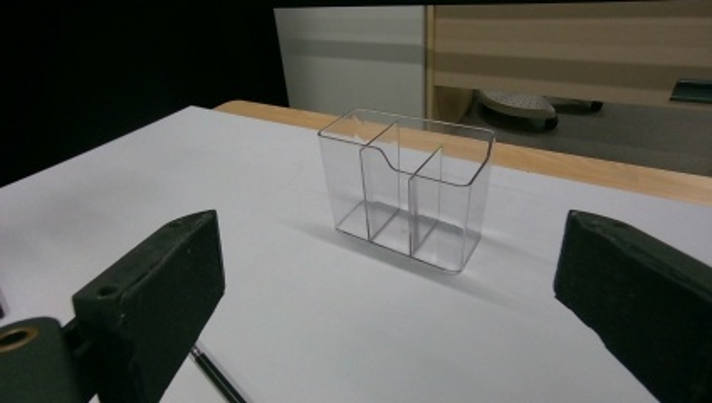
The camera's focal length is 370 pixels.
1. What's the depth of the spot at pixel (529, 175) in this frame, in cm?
39.5 cm
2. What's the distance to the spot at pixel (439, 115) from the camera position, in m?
1.677 m
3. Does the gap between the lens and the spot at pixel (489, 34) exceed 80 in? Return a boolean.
false
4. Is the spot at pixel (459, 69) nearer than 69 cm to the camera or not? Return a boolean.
false
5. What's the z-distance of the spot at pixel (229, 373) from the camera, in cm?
23.8 cm
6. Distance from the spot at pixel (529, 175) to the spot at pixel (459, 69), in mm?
1172 mm
